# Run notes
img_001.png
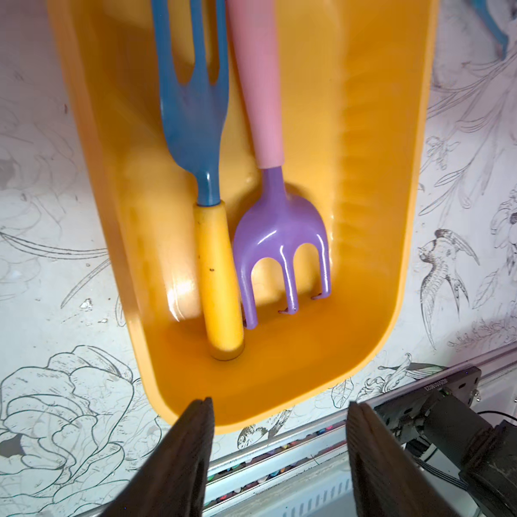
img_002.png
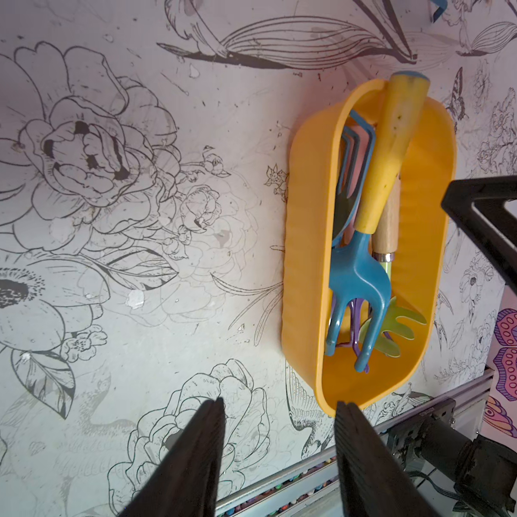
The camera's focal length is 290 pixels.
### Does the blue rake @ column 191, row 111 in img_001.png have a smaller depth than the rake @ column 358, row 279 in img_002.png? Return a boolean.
true

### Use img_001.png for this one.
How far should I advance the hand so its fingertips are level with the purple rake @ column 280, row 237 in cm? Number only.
10.8

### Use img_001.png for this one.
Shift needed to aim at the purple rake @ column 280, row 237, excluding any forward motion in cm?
0.1 left, 1.3 up

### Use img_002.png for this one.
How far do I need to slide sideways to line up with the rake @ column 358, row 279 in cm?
6.1 right

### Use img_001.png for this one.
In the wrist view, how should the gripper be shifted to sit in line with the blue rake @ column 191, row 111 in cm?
4.2 left, 8.2 up

